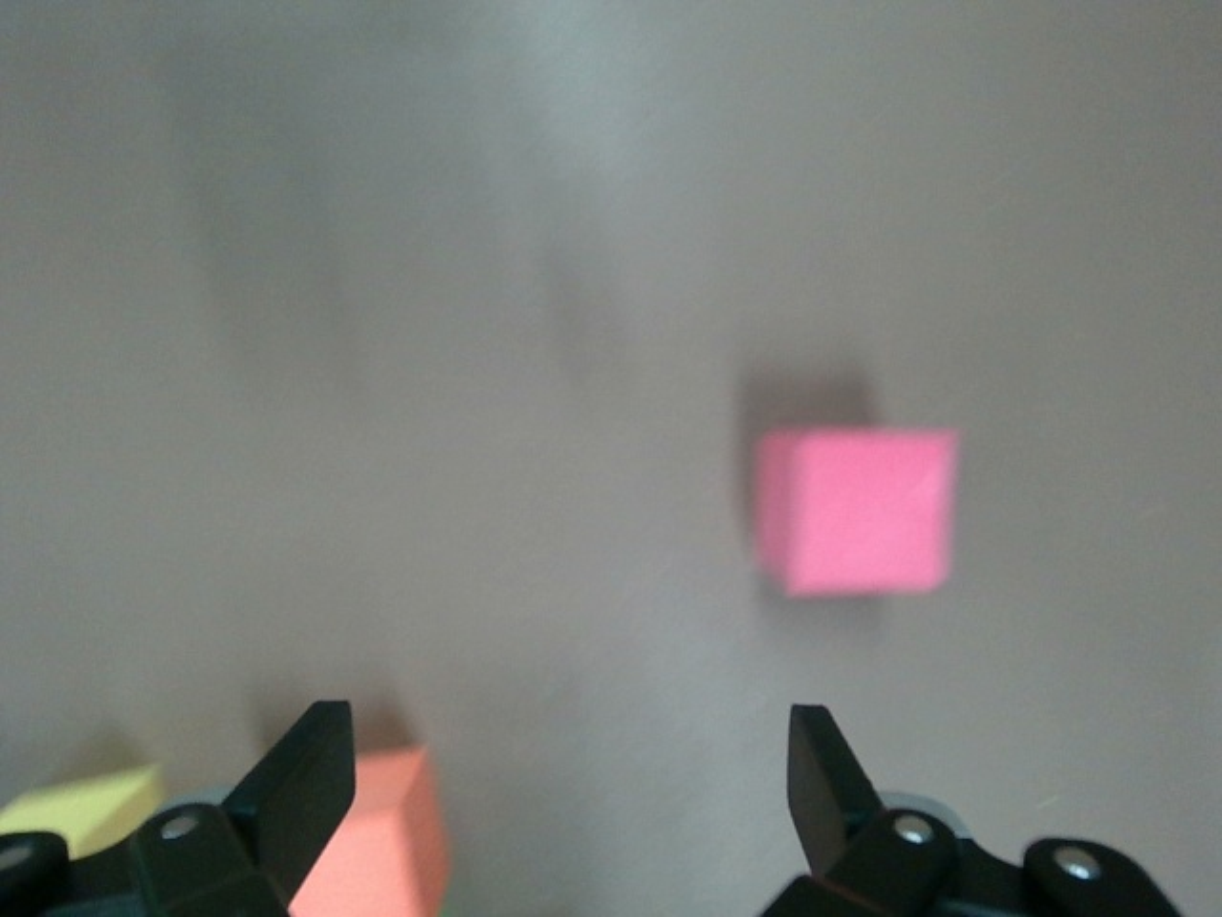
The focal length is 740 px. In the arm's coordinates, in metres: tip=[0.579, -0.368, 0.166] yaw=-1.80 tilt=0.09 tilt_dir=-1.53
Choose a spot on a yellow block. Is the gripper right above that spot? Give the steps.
Yellow block: pixel (96, 812)
Going straight down, the gripper lands at: (563, 579)
Offset right in the picture ≈ -0.197 m
Offset up in the picture ≈ -0.088 m
Picture right, in the arm's axes = (cos(yaw), sin(yaw)) = (cos(-1.80), sin(-1.80)) = (-0.227, -0.974)
Picture up, in the arm's axes = (-sin(yaw), cos(yaw)) = (0.974, -0.227)
Move = offset right × picture right + offset up × picture up = -0.197 × (-0.227, -0.974) + (-0.088) × (0.974, -0.227) = (-0.041, 0.212) m
New position = tip + move = (0.579, -0.368) + (-0.041, 0.212) = (0.538, -0.156) m
Length of the move = √((-0.041)² + 0.212²) = 0.216 m
Lined up (within 0.02 m)? 0.216 ≥ 0.02, so no
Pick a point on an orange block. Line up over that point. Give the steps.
Orange block: pixel (384, 868)
Going straight down, the gripper lands at: (563, 579)
Offset right in the picture ≈ -0.072 m
Offset up in the picture ≈ -0.098 m
Picture right, in the arm's axes = (cos(yaw), sin(yaw)) = (cos(-1.80), sin(-1.80)) = (-0.227, -0.974)
Picture up, in the arm's axes = (-sin(yaw), cos(yaw)) = (0.974, -0.227)
Move = offset right × picture right + offset up × picture up = -0.072 × (-0.227, -0.974) + (-0.098) × (0.974, -0.227) = (-0.079, 0.092) m
New position = tip + move = (0.579, -0.368) + (-0.079, 0.092) = (0.500, -0.276) m
Length of the move = √((-0.079)² + 0.092²) = 0.121 m
Lined up to begin with (within 0.02 m)? 0.121 ≥ 0.02, so no
